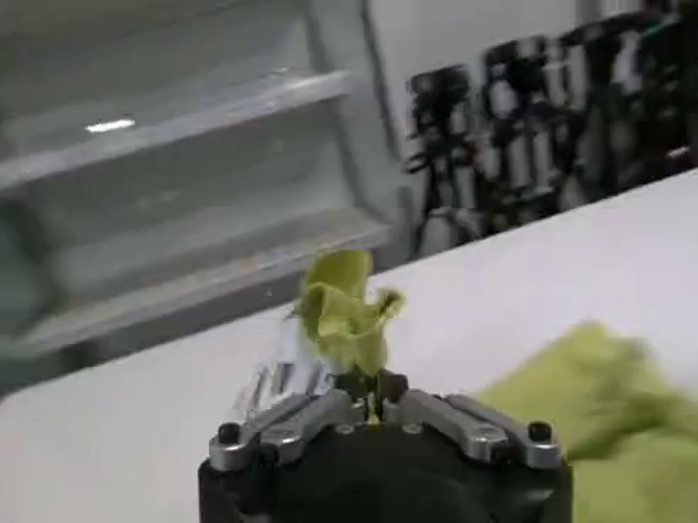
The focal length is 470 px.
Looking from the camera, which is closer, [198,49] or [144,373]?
[144,373]

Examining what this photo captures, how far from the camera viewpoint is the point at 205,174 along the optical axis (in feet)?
4.44

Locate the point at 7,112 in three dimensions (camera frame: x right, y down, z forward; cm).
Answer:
(-89.9, -39.1, 121.5)

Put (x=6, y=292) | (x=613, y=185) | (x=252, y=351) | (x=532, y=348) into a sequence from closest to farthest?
(x=532, y=348) → (x=252, y=351) → (x=6, y=292) → (x=613, y=185)

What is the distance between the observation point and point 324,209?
145.7 centimetres

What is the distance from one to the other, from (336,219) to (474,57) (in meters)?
0.84

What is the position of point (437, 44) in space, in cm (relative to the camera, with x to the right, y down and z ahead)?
(30.3, -74.7, 162.7)

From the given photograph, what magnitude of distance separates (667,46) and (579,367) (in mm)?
1459

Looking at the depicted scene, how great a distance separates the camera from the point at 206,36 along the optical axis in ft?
4.23

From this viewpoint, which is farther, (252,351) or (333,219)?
(333,219)

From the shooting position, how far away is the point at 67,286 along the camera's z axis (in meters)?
1.32

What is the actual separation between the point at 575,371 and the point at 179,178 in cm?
121.9

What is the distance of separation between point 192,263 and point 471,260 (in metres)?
0.86

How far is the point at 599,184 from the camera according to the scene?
1540mm

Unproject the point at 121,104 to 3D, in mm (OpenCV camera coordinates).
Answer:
(-624, -431, 1275)

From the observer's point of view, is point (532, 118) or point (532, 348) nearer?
point (532, 348)

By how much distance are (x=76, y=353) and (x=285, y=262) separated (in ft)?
2.39

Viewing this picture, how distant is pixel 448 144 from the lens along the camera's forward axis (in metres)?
1.26

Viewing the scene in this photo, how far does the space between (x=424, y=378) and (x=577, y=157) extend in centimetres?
139.0

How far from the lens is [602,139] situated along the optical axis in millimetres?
1470

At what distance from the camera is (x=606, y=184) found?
1478mm

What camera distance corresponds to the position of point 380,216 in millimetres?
1239

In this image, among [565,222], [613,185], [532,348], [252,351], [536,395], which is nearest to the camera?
[536,395]
